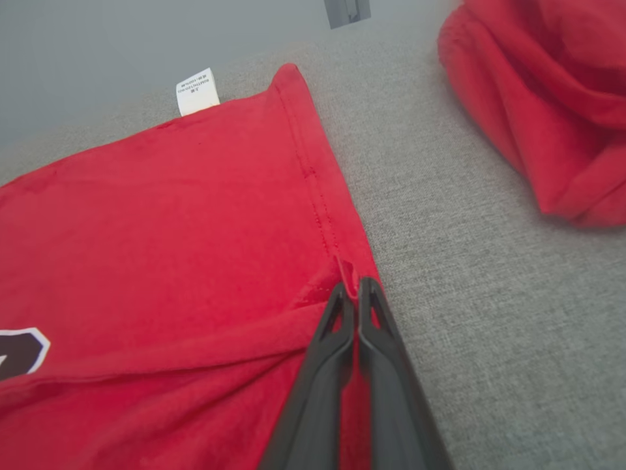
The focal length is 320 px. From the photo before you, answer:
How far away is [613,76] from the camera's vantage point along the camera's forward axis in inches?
3.86

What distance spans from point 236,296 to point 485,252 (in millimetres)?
98

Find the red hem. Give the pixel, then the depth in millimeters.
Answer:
(320, 215), 142 millimeters

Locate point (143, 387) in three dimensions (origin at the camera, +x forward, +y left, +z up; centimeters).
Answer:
(11.9, 6.1, -5.5)

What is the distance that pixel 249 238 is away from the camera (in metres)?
0.147

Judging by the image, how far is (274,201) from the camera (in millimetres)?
157

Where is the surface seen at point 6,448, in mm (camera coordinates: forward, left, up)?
(121, 114, -79)

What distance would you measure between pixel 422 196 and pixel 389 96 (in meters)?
0.081

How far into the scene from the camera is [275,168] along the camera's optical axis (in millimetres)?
171

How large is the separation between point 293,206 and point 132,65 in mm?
563

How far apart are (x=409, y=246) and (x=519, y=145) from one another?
6.0cm

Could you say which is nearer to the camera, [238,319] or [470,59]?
[238,319]

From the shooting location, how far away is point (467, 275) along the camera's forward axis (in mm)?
111

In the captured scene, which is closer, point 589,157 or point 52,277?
point 589,157

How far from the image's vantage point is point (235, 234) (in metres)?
0.151

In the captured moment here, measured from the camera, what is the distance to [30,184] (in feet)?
0.740

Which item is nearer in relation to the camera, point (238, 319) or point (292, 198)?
point (238, 319)

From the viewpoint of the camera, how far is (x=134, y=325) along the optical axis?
137 mm
